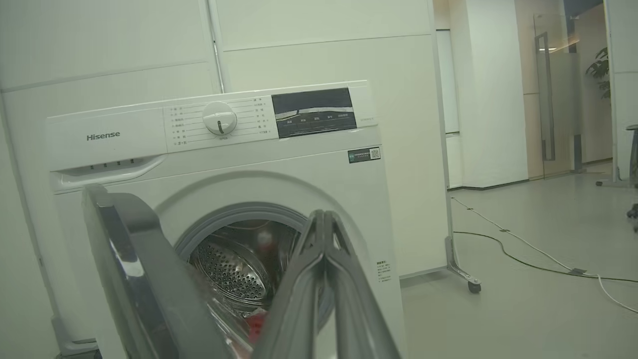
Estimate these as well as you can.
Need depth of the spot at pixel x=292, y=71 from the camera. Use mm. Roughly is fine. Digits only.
964
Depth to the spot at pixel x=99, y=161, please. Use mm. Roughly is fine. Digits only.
370
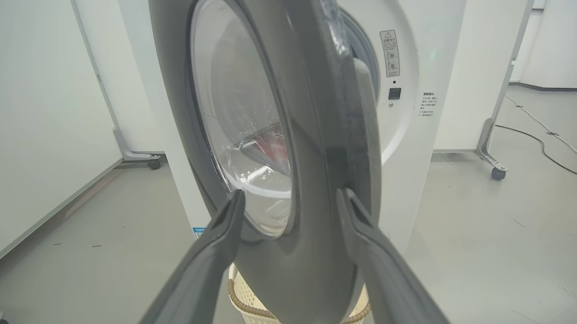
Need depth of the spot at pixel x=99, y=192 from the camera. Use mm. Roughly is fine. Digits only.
1000
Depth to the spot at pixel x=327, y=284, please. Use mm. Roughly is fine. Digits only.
158
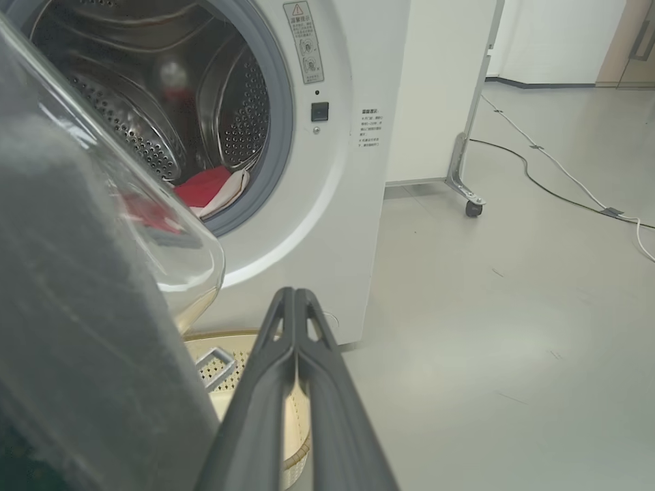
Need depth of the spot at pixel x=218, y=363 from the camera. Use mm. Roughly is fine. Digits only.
524
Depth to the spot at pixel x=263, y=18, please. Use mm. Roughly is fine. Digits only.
326
